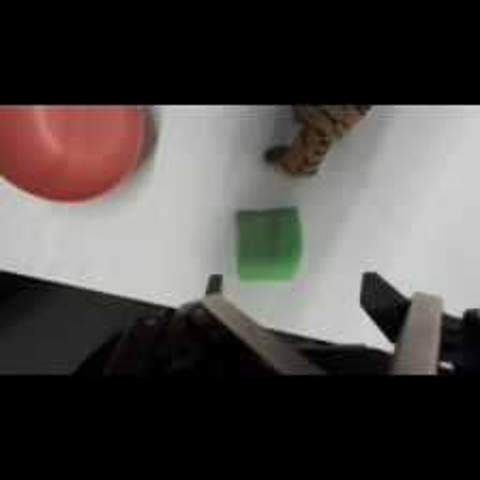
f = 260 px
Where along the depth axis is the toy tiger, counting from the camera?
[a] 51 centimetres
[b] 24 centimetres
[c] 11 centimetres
[b]
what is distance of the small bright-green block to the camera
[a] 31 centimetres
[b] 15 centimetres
[a]
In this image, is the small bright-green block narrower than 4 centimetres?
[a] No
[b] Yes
[a]
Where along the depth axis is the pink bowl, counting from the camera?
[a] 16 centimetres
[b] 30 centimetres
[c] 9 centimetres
[b]
